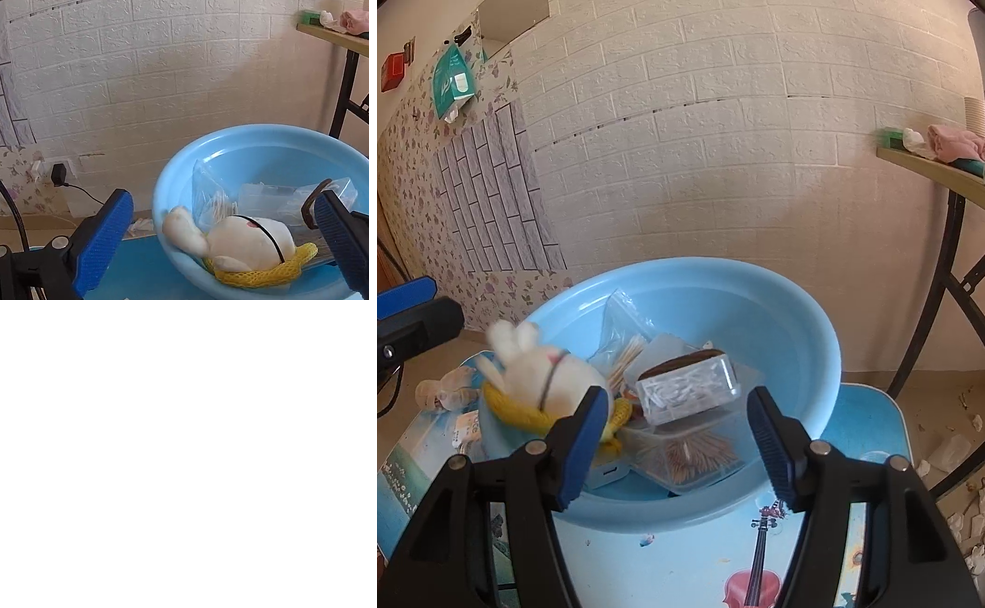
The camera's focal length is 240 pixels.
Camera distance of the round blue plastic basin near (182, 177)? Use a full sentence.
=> The round blue plastic basin near (182, 177) appears at a camera distance of 0.273 meters.
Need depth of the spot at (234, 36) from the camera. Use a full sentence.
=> Seen from the camera, the spot at (234, 36) lies at a depth of 0.625 meters.
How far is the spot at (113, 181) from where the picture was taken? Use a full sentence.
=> In this image, the depth of the spot at (113, 181) is roughly 0.856 meters.
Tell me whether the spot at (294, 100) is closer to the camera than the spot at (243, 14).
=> No.
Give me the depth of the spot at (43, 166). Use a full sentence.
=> Measured from the camera, the spot at (43, 166) is 0.768 meters away.
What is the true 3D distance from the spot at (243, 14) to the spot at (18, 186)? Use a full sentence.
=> The segment joining the spot at (243, 14) and the spot at (18, 186) has a length of 1.017 meters.
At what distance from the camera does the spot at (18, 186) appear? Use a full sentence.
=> The distance between the lens and the spot at (18, 186) is 0.811 meters.
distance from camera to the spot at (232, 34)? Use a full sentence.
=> Measured from the camera, the spot at (232, 34) is 0.620 meters away.
